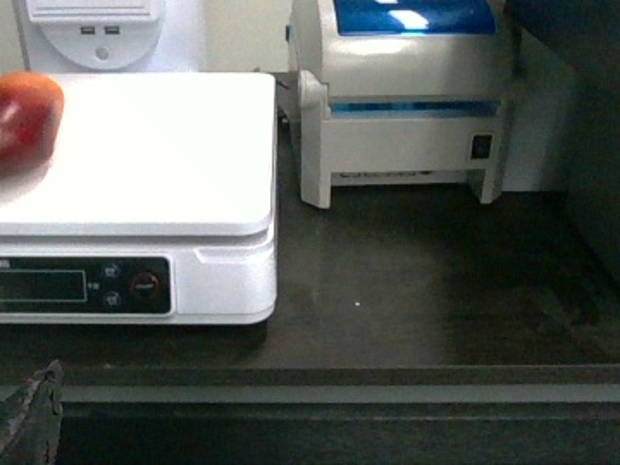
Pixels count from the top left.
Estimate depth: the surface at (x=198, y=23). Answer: ~27.9 inches
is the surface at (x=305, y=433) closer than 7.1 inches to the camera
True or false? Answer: false
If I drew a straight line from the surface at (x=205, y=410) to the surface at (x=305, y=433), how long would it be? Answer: ~2.6 inches
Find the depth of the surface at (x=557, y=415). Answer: ~17.8 inches
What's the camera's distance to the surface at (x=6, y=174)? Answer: ~16.2 inches
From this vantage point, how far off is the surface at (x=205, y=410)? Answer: ~17.1 inches
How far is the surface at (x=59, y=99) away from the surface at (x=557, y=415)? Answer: ~15.1 inches
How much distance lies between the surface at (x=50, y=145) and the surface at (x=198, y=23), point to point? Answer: ~12.6 inches
